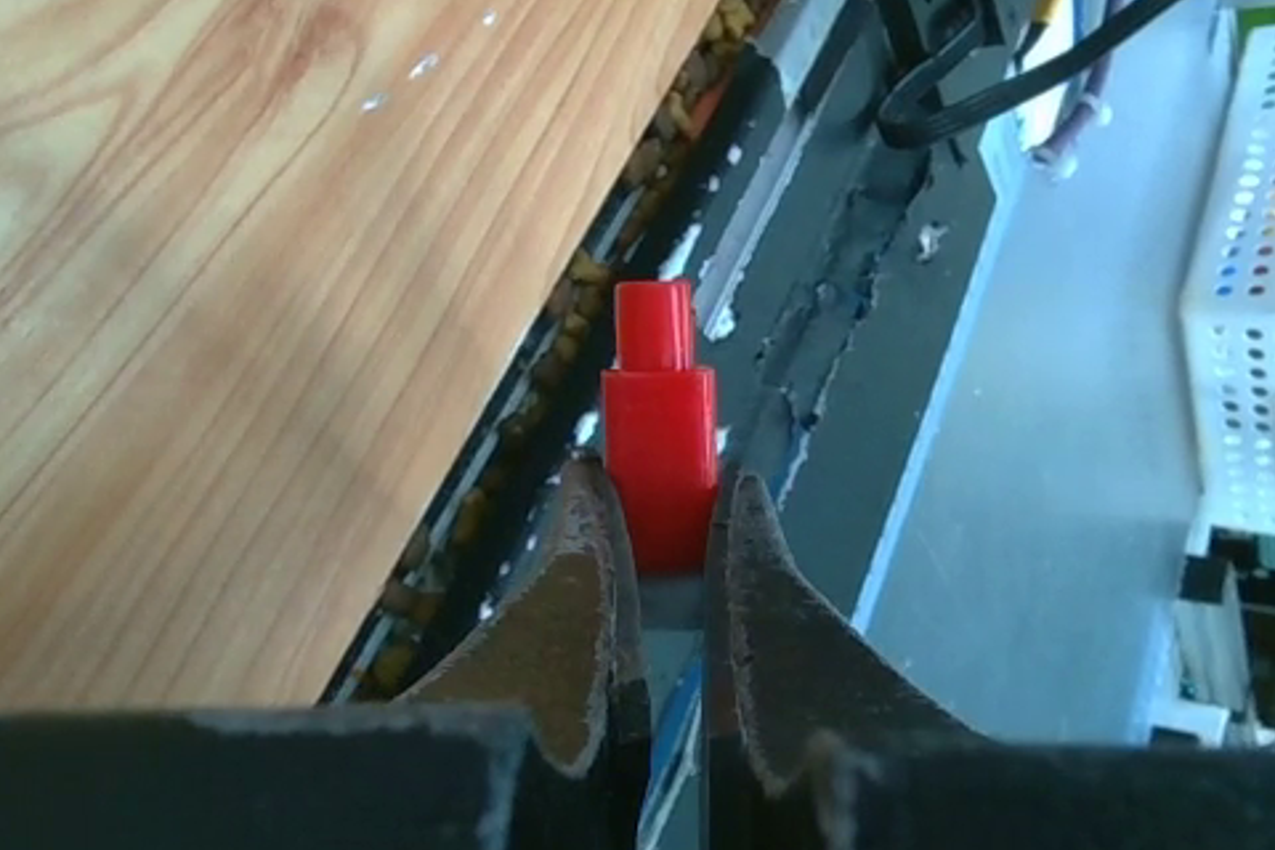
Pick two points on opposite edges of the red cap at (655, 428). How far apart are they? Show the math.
True size ≈ 1.2 cm
Endpoints: (604, 428), (713, 428)
Size in the image = 713 - 604 = 109 px
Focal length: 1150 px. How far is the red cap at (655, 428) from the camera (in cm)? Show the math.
Depth = focal length · true size / size in the image = 1150 · 1.2 / 109 = 12.7 cm
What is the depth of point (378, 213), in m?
0.161
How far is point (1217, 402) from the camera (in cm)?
64.7
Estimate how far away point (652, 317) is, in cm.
13.4
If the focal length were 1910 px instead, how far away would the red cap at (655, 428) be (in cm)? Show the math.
Depth = focal length · true size / size in the image = 1910 · 1.2 / 109 = 21.0 cm
